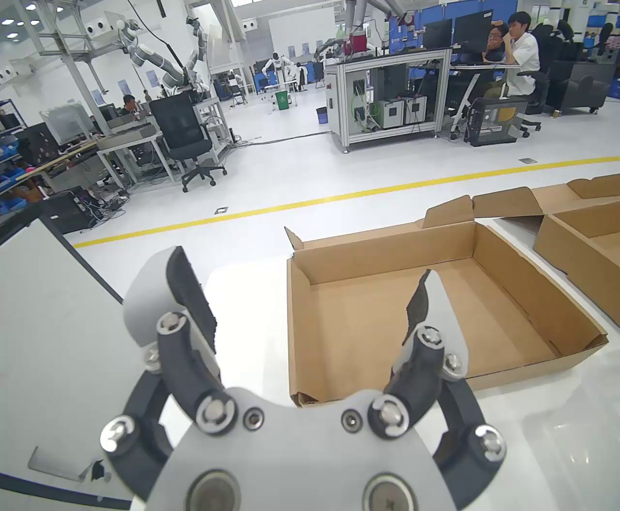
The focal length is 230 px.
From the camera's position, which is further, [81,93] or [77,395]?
[81,93]

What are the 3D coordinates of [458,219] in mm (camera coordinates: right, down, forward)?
(294, -73, 426)

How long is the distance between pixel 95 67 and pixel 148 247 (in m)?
3.882

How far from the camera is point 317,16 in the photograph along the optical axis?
4935 millimetres

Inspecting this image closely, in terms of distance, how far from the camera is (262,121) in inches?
190.66

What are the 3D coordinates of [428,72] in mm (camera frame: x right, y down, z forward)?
(1563, -2305, 2710)

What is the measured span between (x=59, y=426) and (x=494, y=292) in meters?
0.752

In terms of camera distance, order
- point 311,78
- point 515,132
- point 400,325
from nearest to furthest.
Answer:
1. point 400,325
2. point 515,132
3. point 311,78

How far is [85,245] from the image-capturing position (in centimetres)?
233.4

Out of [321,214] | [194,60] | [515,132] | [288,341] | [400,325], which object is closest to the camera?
[288,341]

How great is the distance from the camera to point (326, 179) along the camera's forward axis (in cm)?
244.8

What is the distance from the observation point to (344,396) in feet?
0.870

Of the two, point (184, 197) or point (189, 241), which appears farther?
point (184, 197)

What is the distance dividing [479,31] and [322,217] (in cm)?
254.7

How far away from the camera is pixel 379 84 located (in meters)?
2.771

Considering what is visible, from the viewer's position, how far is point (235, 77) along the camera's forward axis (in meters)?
5.722

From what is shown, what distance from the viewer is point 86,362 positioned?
0.437 meters

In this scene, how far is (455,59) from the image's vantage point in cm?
250.8

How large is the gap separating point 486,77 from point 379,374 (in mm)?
3877

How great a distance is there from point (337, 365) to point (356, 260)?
176 mm

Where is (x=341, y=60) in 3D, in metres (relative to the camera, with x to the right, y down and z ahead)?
(0.453, -2.265, 2.539)

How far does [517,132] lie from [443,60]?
3.948ft

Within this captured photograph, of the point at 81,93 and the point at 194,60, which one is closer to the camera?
the point at 81,93
